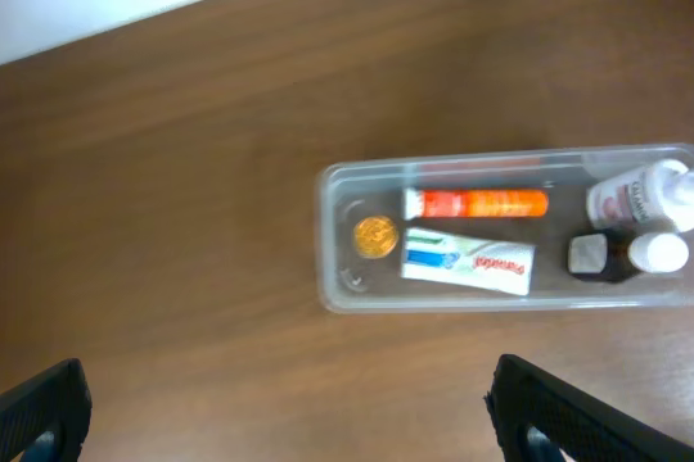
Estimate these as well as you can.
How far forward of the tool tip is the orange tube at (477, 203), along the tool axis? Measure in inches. 12.5 in.
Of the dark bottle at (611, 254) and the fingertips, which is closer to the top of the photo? The dark bottle at (611, 254).
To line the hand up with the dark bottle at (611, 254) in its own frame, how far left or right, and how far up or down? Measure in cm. Right: 27.7 cm, down: 10.5 cm.
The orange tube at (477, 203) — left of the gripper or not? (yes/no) No.
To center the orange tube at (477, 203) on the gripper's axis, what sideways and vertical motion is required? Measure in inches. Right: 7.2 in, down: 3.4 in.
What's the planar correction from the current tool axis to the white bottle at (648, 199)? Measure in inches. Right: 11.5 in, down: 2.1 in.
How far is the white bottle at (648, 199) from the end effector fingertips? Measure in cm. 38.6 cm.
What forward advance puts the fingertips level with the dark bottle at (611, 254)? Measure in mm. 246 mm.
